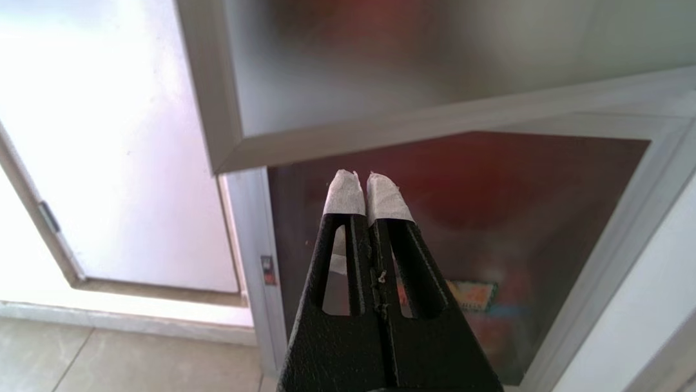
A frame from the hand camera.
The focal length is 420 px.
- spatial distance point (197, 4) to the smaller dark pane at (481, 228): 55.3 cm
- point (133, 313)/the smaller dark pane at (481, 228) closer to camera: the smaller dark pane at (481, 228)
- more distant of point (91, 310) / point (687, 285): point (91, 310)
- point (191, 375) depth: 120.7 cm
